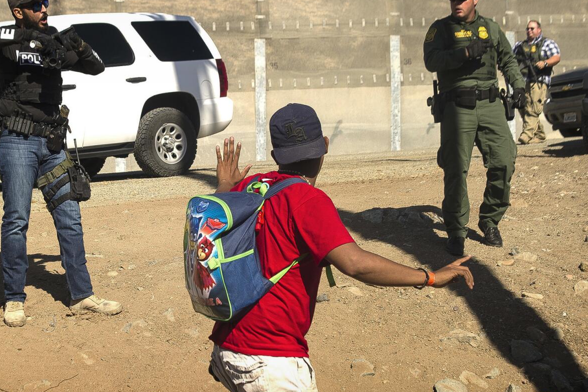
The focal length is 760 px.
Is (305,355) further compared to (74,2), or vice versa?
(74,2)

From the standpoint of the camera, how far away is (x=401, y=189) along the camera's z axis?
8147 mm

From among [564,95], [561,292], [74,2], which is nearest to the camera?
[561,292]

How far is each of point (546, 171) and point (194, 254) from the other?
672 centimetres

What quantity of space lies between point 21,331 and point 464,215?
10.7ft

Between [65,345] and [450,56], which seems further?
[450,56]

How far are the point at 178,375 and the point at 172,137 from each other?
17.6ft

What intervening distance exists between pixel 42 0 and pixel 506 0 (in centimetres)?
1564

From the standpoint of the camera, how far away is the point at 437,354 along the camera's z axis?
4.71 metres

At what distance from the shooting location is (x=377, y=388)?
172 inches

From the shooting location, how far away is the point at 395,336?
193 inches

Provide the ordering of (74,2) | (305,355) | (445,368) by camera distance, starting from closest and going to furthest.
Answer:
(305,355), (445,368), (74,2)

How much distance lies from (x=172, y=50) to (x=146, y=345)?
552cm

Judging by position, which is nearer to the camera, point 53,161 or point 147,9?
point 53,161

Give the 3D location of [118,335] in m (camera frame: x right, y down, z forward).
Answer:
(-1.09, 0.87, 4.76)

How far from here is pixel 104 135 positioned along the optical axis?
8.85 metres

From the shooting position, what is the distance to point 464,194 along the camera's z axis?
587 centimetres

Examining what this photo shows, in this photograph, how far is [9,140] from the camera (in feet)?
14.8

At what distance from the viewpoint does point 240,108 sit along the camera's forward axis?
54.8 ft

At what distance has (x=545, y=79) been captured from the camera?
489 inches

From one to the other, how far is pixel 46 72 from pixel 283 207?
8.90 ft

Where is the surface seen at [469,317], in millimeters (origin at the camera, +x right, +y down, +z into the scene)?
(1170, 809, 5134)

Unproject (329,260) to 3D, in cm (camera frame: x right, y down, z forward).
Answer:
(11, 20, 235)
